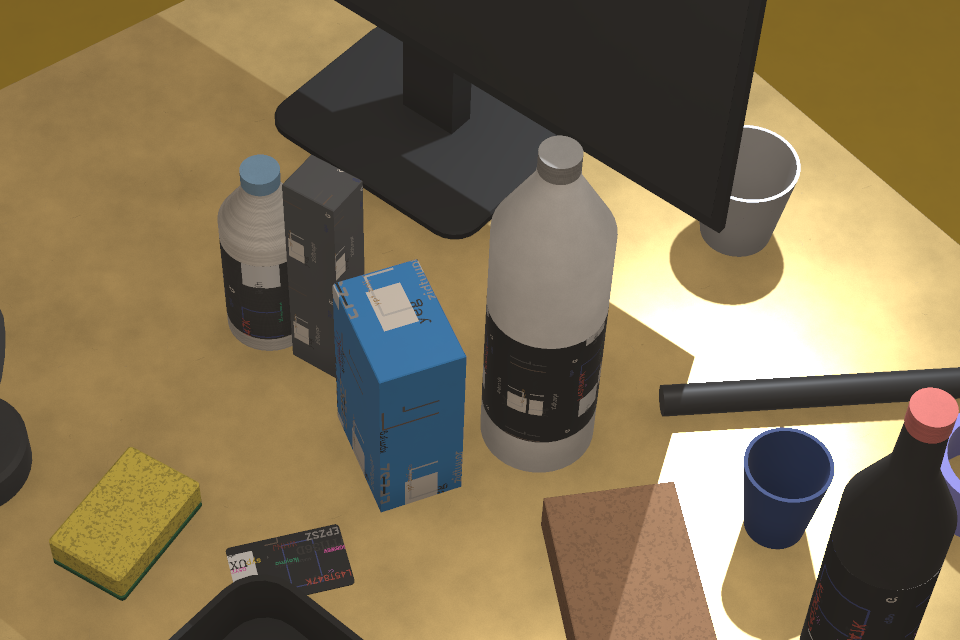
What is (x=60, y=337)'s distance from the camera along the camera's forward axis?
167.6 cm

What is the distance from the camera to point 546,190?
1403 mm

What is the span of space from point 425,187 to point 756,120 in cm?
30.4

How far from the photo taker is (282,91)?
1852 mm

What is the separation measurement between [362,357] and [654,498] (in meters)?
0.25

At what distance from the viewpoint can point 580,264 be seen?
56.17 inches

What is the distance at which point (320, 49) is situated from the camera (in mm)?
1886

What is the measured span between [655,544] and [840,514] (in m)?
0.19

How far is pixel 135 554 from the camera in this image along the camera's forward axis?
1.52 metres

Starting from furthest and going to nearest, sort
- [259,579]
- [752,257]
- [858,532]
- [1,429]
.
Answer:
[752,257], [1,429], [259,579], [858,532]

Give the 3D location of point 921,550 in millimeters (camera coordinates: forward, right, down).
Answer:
(1349, 282, 147)

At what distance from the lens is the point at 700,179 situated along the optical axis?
1609 mm

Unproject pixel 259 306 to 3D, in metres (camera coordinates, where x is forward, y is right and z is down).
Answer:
(1.630, -0.170, -0.010)

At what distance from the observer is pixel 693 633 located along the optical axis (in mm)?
1483

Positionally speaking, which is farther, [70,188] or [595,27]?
[70,188]

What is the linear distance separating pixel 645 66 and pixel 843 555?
40.6 centimetres

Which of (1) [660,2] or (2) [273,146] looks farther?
(2) [273,146]
